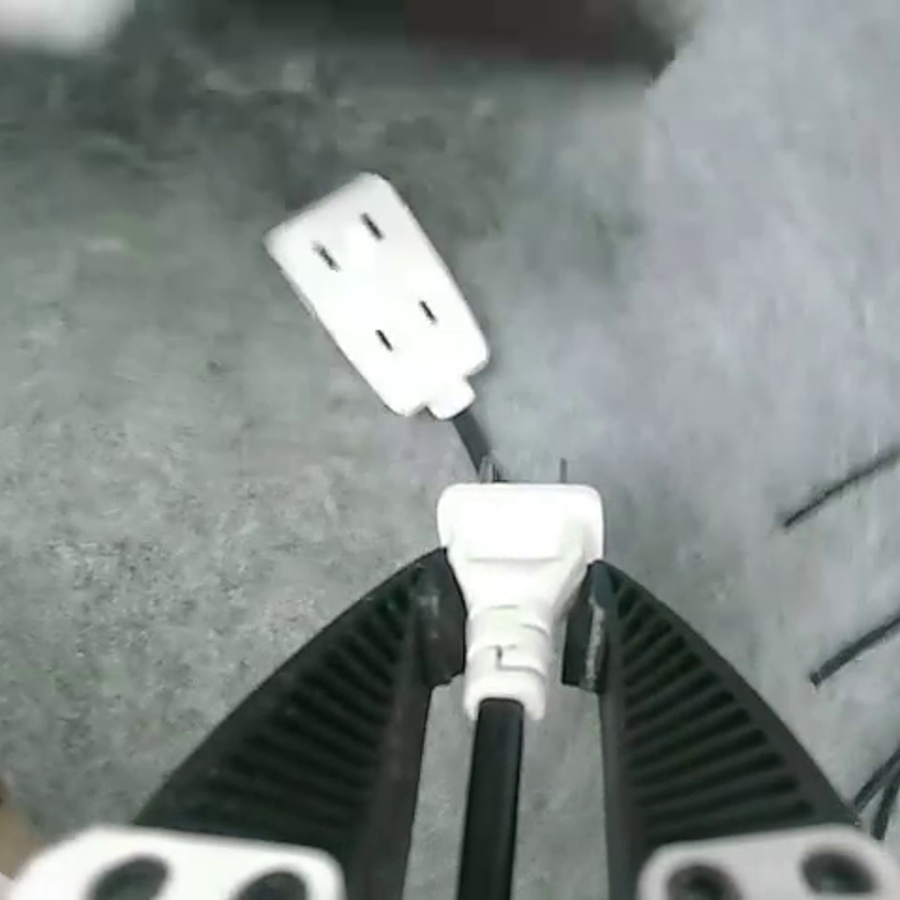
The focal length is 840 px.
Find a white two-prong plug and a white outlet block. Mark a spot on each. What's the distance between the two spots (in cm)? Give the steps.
White two-prong plug: at (518, 535), depth ≈ 12.1 cm
White outlet block: at (379, 289), depth ≈ 19.1 cm
Difference across the image ≈ 6.0 cm
Depth difference = 19.1 − 12.1 = 7.0 cm
Straight-line distance = √(difference across the image² + depth difference²) = √(6.0² + 7.0²) = 9.2 cm
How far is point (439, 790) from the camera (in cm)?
24.4
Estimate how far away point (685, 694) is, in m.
0.10
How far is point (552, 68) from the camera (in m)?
0.21
